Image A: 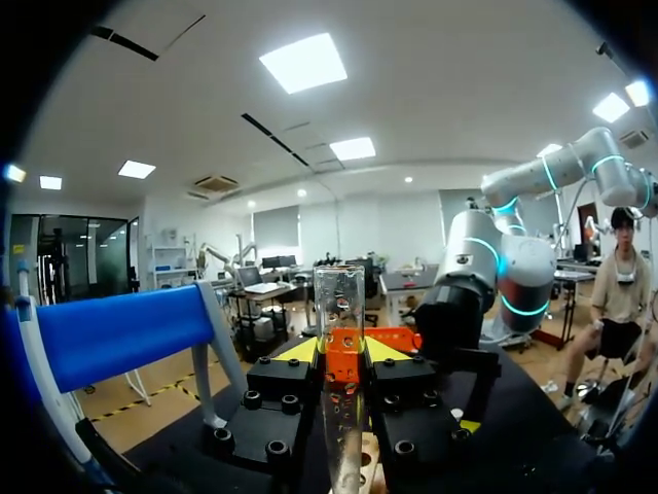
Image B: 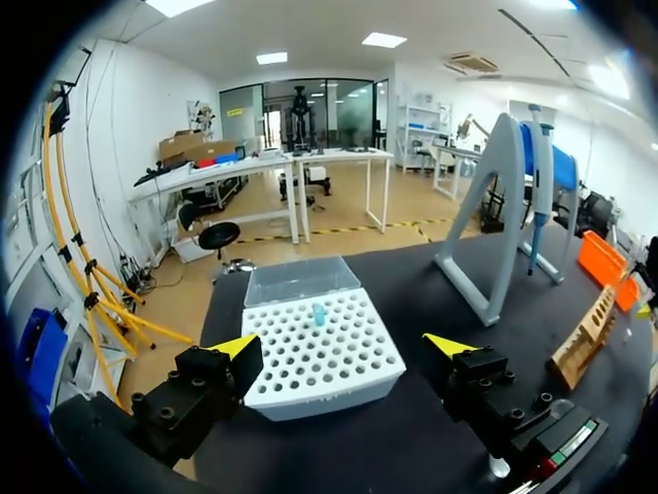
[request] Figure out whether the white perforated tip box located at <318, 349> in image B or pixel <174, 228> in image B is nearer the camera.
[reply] white perforated tip box located at <318, 349> in image B
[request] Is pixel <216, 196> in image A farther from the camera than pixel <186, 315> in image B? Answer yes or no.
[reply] yes
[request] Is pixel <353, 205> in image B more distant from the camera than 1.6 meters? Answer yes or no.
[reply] yes
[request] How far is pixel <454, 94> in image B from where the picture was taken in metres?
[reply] 3.47
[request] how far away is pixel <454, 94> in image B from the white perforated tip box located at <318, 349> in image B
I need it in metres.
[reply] 5.74
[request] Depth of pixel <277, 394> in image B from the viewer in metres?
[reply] 0.13
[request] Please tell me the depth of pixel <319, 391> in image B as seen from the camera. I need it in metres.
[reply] 0.14
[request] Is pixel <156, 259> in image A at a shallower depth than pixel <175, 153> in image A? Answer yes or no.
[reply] no
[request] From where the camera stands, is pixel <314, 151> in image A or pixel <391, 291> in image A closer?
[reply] pixel <391, 291> in image A
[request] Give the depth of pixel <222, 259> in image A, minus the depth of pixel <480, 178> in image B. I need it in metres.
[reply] 2.25
